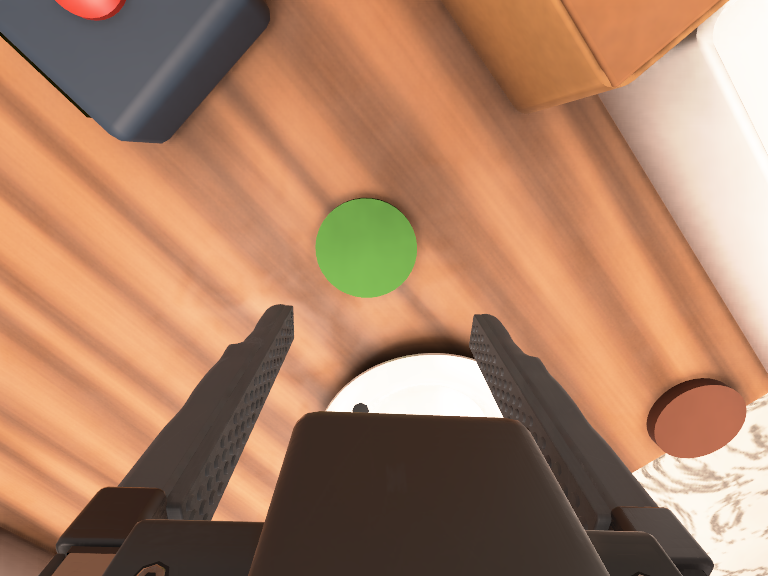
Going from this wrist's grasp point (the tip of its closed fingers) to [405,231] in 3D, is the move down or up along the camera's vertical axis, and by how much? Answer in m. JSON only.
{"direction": "up", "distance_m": 0.054}

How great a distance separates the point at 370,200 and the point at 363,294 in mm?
63

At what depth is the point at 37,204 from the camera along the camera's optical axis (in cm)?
23.0

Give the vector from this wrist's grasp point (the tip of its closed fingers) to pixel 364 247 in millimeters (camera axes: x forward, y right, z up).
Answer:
(69, -12, 44)

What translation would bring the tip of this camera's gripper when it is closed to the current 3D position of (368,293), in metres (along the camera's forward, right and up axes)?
(0.080, -0.010, 0.014)

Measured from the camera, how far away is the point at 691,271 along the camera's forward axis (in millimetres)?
253

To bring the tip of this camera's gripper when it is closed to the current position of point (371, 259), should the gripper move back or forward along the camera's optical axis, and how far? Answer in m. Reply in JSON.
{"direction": "forward", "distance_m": 0.072}

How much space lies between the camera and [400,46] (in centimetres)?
20.5

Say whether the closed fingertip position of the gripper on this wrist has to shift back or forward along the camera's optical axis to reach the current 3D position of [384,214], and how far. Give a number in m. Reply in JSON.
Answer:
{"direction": "forward", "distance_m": 0.062}

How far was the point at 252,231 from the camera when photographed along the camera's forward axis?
238mm

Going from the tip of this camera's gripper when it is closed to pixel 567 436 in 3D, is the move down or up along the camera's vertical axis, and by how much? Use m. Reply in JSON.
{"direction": "down", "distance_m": 0.020}

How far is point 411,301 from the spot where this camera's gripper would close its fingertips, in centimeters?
9.2

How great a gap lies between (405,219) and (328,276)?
0.207 ft

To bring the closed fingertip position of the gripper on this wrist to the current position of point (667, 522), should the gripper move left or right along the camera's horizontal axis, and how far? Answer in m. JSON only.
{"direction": "right", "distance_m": 0.054}

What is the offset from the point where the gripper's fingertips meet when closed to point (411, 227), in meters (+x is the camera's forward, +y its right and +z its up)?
(0.065, 0.018, 0.056)

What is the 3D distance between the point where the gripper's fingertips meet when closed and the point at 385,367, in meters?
0.094

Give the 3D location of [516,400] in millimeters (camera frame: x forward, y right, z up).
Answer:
(113, 41, -35)

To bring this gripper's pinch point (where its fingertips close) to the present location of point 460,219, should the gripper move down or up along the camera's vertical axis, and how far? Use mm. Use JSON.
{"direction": "up", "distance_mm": 62}

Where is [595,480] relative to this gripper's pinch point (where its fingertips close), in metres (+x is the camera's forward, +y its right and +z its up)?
(-0.088, 0.046, -0.024)

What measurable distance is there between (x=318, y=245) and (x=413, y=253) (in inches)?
2.43
